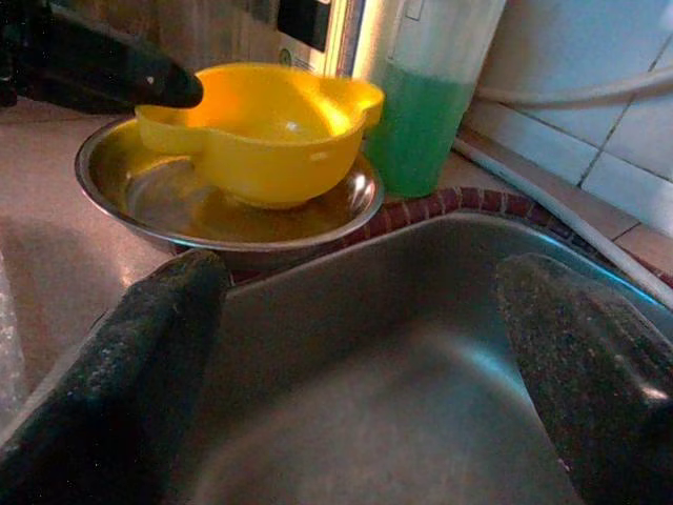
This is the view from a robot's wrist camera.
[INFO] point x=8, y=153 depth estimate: 11 inches
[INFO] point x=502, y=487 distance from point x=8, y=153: 17 inches
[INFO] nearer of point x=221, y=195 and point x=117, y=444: point x=117, y=444
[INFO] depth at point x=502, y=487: 12 inches
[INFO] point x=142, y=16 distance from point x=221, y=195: 8 inches
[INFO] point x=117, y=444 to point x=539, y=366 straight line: 3 inches
